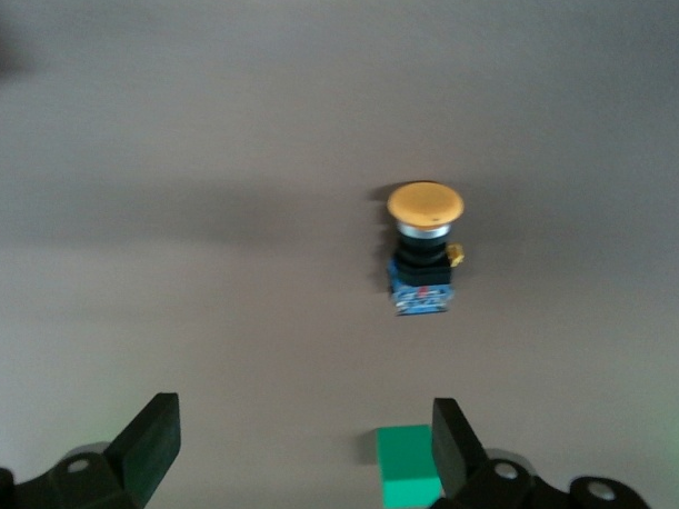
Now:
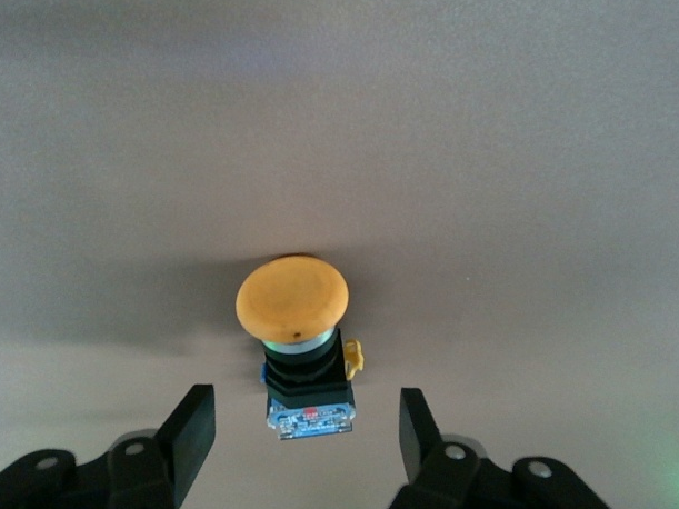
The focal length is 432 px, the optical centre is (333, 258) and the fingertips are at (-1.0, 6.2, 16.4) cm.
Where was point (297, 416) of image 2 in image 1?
[413, 293]
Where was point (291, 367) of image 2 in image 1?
[419, 251]
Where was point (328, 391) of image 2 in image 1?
[439, 273]
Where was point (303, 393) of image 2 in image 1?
[423, 273]
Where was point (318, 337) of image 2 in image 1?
[441, 228]
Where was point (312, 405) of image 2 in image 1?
[425, 284]
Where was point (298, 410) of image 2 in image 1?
[415, 288]
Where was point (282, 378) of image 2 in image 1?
[410, 261]
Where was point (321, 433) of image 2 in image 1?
[425, 312]
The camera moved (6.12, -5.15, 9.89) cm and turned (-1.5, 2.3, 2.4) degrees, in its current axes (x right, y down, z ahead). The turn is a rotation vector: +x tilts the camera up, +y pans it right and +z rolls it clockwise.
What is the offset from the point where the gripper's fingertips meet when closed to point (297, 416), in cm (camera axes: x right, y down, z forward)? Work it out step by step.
Match in image 1: (413, 293)
Lens distortion: small
Corrected for the turn = (413, 293) rotated by (1.5, -2.3, -2.4) degrees = (396, 278)
Shift in y = 278 - 416 = -138 px
Pixels from centre = 278 - 258 = 20 px
Depth = (focal length × move down - pixels from centre × move ahead) / shift = (432 × (-5.15) - 20 × 9.89) / (-138) = (-2224.8 - 197.8) / (-138) = -2422.6 / (-138) = 17.6 cm
Right of the camera = (x - centre x) × depth / focal length = (297 - 333) × 17.6 / 432 = -1.5 cm
Down from the camera = (y - centre y) × depth / focal length = (416 - 258) × 17.6 / 432 = 6.4 cm
From the fingertips = (right, down, depth) - fingertips = (-1.5, 6.4, 17.6) - (-1.0, 6.2, 16.4) = (-0.5, 0.2, 1.2) cm
Would closing now pinch that exact spot? maybe
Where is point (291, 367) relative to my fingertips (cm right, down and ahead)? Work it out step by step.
Match in image 1: (419, 251)
Lens distortion: small
Corrected for the turn = (419, 251) rotated by (1.5, -2.3, -2.4) degrees = (401, 237)
Shift in y = 237 - 367 = -130 px
Pixels from centre = 237 - 258 = -21 px
Depth = (focal length × move down - pixels from centre × move ahead) / shift = (432 × (-5.15) - (-21) × 9.89) / (-130) = (-2224.8 - (-207.69)) / (-130) = -2017.11 / (-130) = 15.5 cm
Right of the camera = (x - centre x) × depth / focal length = (291 - 333) × 15.5 / 432 = -1.5 cm
Down from the camera = (y - centre y) × depth / focal length = (367 - 258) × 15.5 / 432 = 3.9 cm
From the fingertips = (right, down, depth) - fingertips = (-1.5, 3.9, 15.5) - (-1.0, 6.2, 16.4) = (-0.5, -2.3, -0.9) cm
Would closing now pinch that exact spot? no
